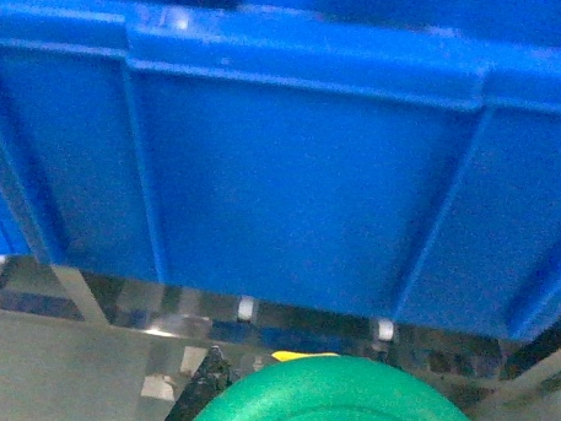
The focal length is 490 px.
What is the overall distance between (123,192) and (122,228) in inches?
1.18

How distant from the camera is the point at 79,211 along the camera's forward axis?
0.267 metres

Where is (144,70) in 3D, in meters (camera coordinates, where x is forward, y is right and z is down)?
(0.194, -0.053, -0.054)

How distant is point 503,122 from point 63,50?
0.171m

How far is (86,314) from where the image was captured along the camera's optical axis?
2.425 feet

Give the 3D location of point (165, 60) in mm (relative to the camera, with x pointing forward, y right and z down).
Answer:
(183, -42, -55)

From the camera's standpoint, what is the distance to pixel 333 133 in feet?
0.671

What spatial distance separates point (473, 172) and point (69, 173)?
192 millimetres

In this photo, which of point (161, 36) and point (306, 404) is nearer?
point (306, 404)

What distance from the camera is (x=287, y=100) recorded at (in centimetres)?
19.6

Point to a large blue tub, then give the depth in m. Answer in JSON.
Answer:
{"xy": [268, 184], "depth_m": 0.231}

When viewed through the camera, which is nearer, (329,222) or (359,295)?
(329,222)

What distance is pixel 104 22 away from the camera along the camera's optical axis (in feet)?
0.598

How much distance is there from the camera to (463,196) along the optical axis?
8.75 inches

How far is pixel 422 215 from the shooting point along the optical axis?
23.3cm

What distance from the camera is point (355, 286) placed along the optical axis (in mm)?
279

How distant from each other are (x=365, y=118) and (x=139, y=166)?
0.106m

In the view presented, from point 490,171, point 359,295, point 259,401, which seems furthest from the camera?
point 359,295
